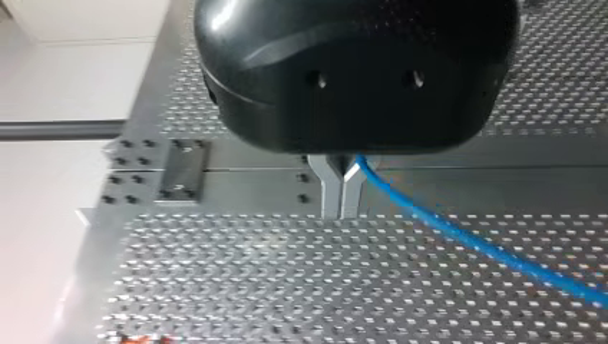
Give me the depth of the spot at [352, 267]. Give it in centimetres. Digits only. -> 46.2
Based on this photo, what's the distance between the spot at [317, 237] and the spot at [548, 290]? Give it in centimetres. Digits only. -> 23.8
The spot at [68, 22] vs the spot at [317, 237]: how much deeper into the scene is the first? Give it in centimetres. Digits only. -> 127.8
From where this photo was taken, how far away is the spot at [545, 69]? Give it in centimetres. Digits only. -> 61.5
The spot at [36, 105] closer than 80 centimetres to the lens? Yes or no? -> No.
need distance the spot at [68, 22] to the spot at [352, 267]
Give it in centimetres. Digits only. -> 181.5
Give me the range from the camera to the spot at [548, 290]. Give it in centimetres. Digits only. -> 43.4
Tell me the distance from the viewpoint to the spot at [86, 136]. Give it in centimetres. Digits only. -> 66.3
